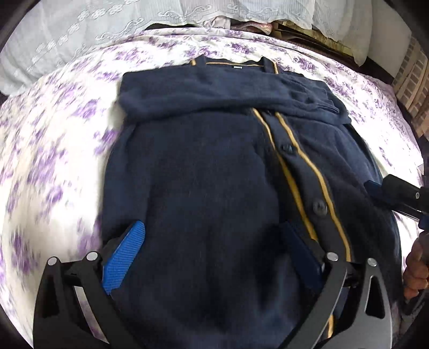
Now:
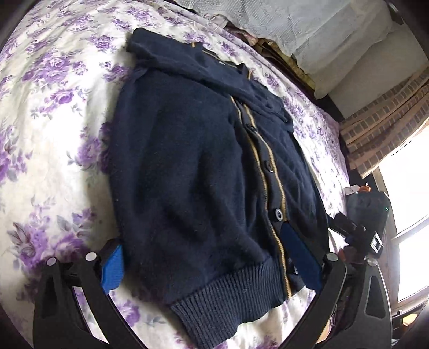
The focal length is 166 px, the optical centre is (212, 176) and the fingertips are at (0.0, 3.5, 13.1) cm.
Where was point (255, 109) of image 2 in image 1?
[292, 114]
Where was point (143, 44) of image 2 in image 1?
[131, 92]
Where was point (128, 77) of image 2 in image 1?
[116, 143]
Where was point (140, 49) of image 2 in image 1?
[128, 101]
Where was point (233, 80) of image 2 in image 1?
[254, 86]
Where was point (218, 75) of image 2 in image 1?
[232, 89]
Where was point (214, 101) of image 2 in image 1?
[228, 132]
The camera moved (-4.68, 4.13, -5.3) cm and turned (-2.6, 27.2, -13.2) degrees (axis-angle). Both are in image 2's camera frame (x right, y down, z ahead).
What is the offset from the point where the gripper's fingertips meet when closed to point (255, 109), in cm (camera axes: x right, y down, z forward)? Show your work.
Match in image 1: (292, 114)
Lens distortion: too large to triangulate
Estimated depth ~ 25.7 cm
Right of the camera ~ 7.2 cm
Down from the camera ~ -11.3 cm
Offset = (right, down, depth) - fingertips = (7.2, -11.3, 25.7) - (0.0, 3.5, 13.1) = (7.2, -14.8, 12.6) cm
Would the fingertips close on that exact spot? no
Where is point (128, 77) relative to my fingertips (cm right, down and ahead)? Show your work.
Match in image 1: (116, 143)
Lens distortion: noticeable, but triangulation still works here
With the camera's turn undone = (116, 143) rotated by (2.6, -27.2, 13.2) degrees = (-27, 67)
Parallax in x = -27 - 128 = -155 px
Pixels from centre = -27 - 212 = -239 px
Depth = (focal length * move right - pixels from centre * move ahead) / parallax = (166 * (-4.68) - (-239) * (-5.3)) / (-155) = (-776.88 - 1266.7) / (-155) = -2043.58 / (-155) = 13.2 cm
Right of the camera ~ -8.7 cm
Down from the camera ~ -10.3 cm
Offset = (right, down, depth) - fingertips = (-8.7, -10.3, 13.2) - (0.0, 3.5, 13.1) = (-8.7, -13.8, 0.1) cm
Would the fingertips close on that exact spot? no
